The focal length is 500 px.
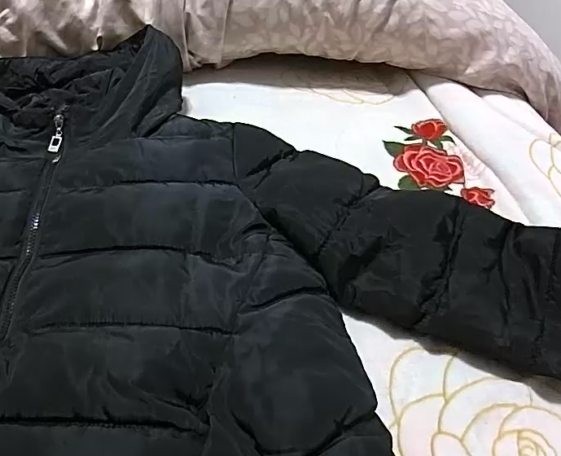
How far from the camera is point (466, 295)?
36.2 cm

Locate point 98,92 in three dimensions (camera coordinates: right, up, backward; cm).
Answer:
(-20.9, 17.3, -56.9)

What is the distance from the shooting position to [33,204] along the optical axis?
397 mm

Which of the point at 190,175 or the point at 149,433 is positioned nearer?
the point at 149,433

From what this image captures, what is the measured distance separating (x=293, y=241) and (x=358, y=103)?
344 millimetres

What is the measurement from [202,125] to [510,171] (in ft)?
1.125

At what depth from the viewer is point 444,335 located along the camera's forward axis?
1.174 feet

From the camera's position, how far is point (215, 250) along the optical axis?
14.81 inches

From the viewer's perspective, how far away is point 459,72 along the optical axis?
66.7cm

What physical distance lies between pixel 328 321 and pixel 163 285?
115 mm

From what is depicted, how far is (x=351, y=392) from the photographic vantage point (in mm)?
292

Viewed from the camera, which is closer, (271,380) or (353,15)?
(271,380)

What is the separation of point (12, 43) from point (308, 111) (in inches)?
15.98

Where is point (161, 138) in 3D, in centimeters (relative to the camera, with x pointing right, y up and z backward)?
(-11.0, 8.8, -47.1)

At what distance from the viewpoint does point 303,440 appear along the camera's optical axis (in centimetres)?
26.8

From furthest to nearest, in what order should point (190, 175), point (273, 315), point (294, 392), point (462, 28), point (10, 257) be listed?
point (462, 28) > point (190, 175) > point (10, 257) > point (273, 315) > point (294, 392)

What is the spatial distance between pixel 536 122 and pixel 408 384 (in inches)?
18.80

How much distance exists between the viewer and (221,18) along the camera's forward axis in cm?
63.4

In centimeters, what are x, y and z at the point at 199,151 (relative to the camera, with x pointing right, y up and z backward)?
(-7.2, 7.2, -45.8)

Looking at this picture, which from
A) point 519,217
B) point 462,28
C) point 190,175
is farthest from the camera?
point 462,28

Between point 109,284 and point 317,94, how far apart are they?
0.448m

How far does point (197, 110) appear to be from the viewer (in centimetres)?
62.1

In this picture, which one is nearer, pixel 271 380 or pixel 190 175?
pixel 271 380
